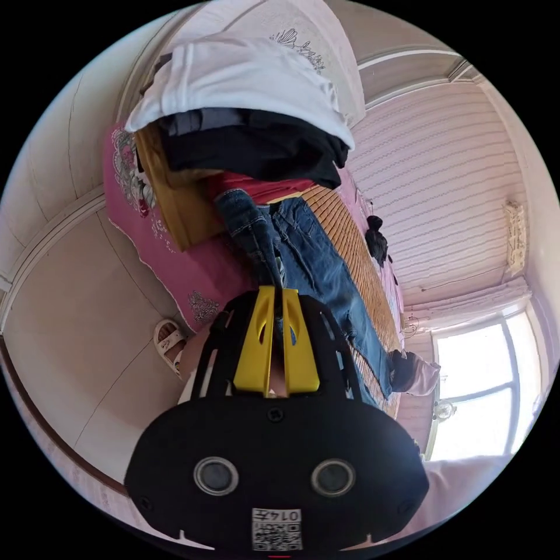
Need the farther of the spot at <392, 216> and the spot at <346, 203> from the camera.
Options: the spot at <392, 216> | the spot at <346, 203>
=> the spot at <392, 216>
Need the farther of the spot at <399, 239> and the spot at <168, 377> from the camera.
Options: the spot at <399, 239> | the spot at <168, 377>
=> the spot at <399, 239>
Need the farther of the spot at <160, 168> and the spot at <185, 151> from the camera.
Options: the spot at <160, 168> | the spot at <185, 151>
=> the spot at <160, 168>
